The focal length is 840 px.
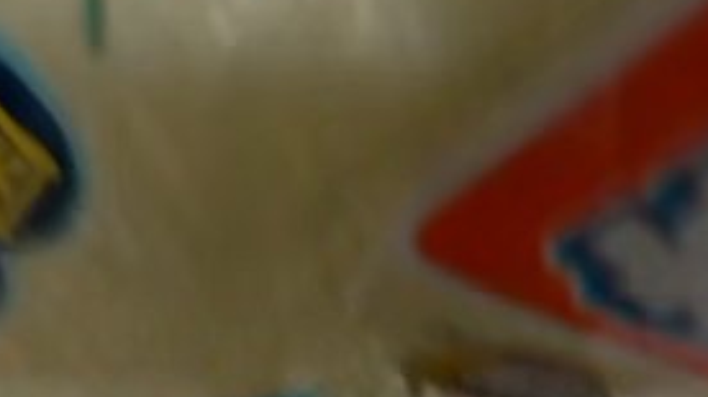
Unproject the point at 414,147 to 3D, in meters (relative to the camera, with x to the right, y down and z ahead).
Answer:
(0.006, -0.005, 0.081)

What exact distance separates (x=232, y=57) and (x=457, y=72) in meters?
0.021

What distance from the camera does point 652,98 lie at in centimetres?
7.9

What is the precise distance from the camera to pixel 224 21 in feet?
0.248

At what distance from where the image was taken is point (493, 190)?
0.082 metres

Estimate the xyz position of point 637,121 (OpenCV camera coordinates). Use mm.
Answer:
(26, -7, 79)

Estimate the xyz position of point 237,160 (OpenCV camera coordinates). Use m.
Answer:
(-0.011, -0.004, 0.081)

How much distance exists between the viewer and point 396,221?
8.3 cm

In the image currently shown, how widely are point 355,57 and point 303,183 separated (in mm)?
13

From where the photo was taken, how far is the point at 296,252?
84mm

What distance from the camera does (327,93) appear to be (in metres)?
0.079

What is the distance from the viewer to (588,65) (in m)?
0.078

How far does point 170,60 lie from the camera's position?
3.02 inches

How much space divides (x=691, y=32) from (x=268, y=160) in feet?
0.131

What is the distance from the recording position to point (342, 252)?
0.084 m
